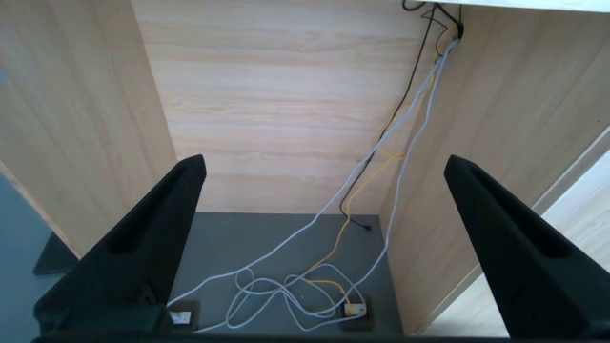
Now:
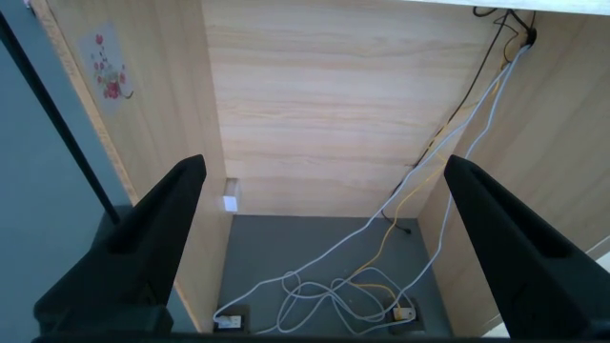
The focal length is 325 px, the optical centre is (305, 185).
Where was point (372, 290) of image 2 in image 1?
[324, 286]
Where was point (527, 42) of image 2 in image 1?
[458, 36]
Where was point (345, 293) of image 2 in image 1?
[297, 289]
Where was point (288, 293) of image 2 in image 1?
[240, 289]
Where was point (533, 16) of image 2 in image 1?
[459, 10]
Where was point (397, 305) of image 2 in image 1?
[347, 300]
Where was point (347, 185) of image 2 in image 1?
[303, 181]
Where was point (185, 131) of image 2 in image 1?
[103, 124]
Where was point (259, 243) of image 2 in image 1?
[216, 239]
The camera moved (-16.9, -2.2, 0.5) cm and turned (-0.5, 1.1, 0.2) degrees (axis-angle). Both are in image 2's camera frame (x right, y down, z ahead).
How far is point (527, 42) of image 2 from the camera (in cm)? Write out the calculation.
Match in image 1: (458, 36)
Lens distortion: small
Corrected for the turn = (458, 36) rotated by (0.5, -1.1, -0.2) degrees = (451, 33)
Disparity in x = 451 − 527 = -76 px
Pixels from centre = 451 − 305 = 146 px
Depth = (focal length × move right − pixels from centre × move ahead) / disparity = (325 × (-16.9) − 146 × 0.5) / (-76) = (-5492.5 − 73) / (-76) = -5565.5 / (-76) = 73.2 cm
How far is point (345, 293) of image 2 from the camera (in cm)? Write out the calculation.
Match in image 1: (297, 289)
Lens distortion: small
Corrected for the turn = (297, 289) rotated by (0.5, -1.1, -0.2) degrees = (291, 286)
Disparity in x = 291 − 345 = -54 px
Pixels from centre = 291 − 305 = -14 px
Depth = (focal length × move right − pixels from centre × move ahead) / disparity = (325 × (-16.9) − (-14) × 0.5) / (-54) = (-5492.5 − (-7)) / (-54) = -5485.5 / (-54) = 101.6 cm
